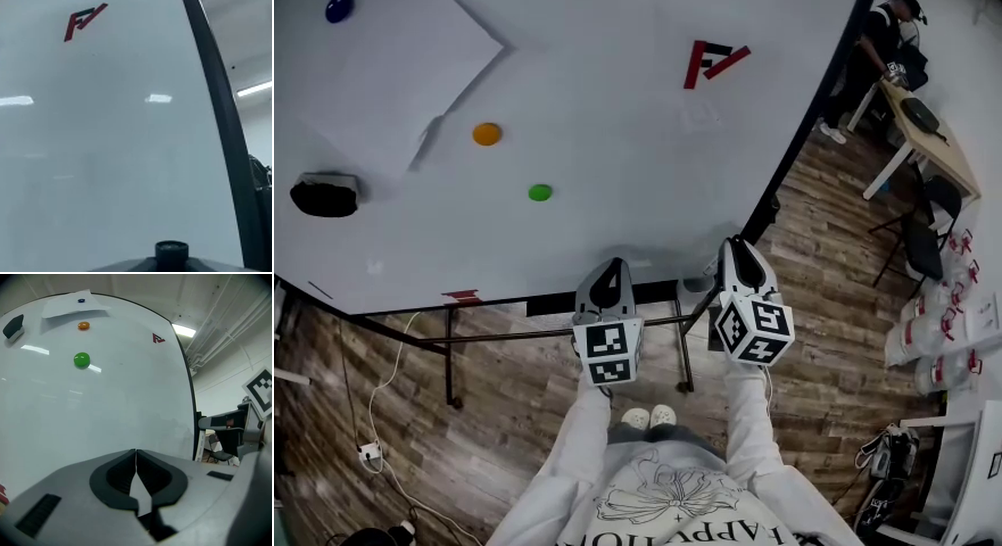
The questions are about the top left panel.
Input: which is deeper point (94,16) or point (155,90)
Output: point (94,16)
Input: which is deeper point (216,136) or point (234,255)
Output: point (216,136)
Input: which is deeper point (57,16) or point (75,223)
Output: point (57,16)
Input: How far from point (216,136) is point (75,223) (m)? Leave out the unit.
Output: 0.151
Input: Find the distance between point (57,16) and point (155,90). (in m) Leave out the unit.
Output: 0.223
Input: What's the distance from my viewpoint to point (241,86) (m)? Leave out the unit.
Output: 3.748
